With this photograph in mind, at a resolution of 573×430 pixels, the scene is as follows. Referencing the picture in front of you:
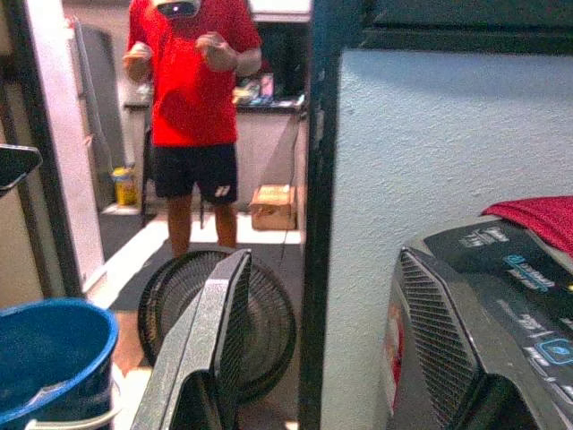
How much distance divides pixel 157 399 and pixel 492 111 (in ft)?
1.651

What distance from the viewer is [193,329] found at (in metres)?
0.072

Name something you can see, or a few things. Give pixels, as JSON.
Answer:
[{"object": "red shirt", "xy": [193, 98]}]

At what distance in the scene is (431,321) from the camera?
0.088 meters

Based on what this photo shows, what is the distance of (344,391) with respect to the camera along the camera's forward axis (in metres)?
0.605

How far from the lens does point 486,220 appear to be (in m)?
0.367

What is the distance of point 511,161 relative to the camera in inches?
18.53

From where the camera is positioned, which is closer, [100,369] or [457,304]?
[457,304]

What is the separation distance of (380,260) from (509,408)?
467mm

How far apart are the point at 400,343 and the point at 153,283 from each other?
21.68 inches

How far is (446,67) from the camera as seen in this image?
17.01 inches

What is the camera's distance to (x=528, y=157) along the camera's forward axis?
46.8 cm

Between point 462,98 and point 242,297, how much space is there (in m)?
0.451

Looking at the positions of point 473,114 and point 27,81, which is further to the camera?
point 27,81

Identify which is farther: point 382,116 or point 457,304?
point 382,116

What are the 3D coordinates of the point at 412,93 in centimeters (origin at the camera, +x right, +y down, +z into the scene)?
(15.5, -14.4, 44.4)

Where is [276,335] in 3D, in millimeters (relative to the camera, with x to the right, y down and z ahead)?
(-22, 256, 740)

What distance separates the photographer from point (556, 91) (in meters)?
0.439
